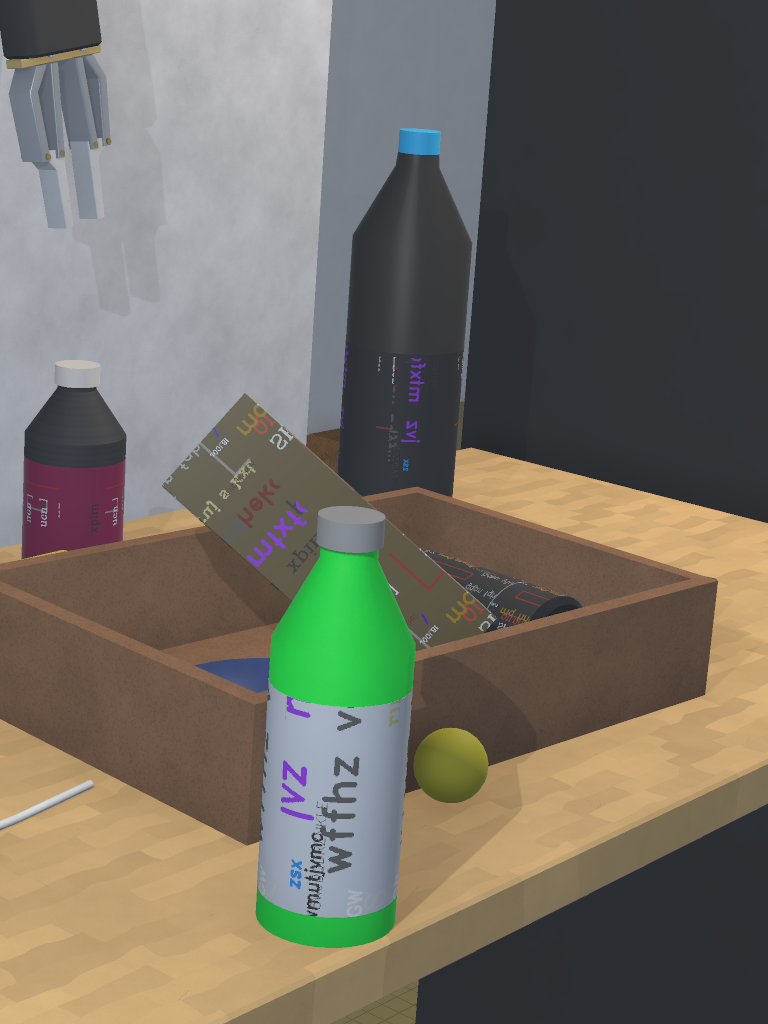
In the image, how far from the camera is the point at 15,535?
181.4cm

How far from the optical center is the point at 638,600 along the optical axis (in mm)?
1234

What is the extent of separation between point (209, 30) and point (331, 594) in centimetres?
106.0

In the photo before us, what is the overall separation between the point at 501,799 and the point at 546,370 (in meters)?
0.78

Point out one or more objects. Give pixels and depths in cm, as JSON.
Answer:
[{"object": "ball", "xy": [450, 765], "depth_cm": 109.1}]

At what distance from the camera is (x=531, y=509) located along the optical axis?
1717mm

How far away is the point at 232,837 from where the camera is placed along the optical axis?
1.05 m

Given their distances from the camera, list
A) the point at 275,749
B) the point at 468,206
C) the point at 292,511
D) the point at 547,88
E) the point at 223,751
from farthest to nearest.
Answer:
the point at 468,206, the point at 547,88, the point at 292,511, the point at 223,751, the point at 275,749

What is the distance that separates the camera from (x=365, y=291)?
4.954 feet

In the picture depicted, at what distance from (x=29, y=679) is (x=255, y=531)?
0.491 feet

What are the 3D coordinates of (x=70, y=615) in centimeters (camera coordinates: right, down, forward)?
(-17.1, 5.6, 113.6)

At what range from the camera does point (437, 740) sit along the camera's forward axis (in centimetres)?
109.9

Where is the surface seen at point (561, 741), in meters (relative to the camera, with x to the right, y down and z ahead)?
(0.103, 0.133, 1.210)

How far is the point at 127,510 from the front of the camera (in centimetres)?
191.2

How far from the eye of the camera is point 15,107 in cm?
146.9

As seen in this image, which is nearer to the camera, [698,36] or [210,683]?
[210,683]

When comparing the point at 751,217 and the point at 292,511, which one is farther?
the point at 751,217
